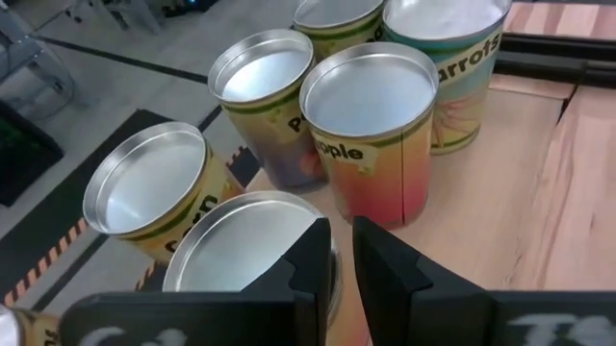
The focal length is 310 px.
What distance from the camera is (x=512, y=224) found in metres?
0.188

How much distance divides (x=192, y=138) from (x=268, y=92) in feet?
0.151

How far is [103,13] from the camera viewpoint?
3.487m

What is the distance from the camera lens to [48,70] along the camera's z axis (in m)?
2.383

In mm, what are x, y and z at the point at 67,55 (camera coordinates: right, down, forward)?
(-2457, -1219, 3111)

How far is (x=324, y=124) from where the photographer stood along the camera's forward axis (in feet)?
0.479

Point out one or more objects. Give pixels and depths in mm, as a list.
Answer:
- orange-to-yellow label [373, 181]: 160 mm
- can [241, 245]: 132 mm
- shelf [500, 135]: 224 mm

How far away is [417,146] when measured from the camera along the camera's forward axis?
0.149m

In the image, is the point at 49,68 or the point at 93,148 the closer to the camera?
the point at 93,148

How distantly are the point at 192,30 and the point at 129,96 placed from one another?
32.11 inches

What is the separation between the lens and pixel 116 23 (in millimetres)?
3219

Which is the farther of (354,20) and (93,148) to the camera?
(93,148)

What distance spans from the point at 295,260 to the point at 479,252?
0.154m

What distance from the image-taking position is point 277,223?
0.133 meters

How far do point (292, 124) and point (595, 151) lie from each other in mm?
375

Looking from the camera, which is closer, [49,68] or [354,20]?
[354,20]

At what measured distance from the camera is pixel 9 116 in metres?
1.878

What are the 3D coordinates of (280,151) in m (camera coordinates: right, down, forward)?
(-0.019, -0.015, 0.197)
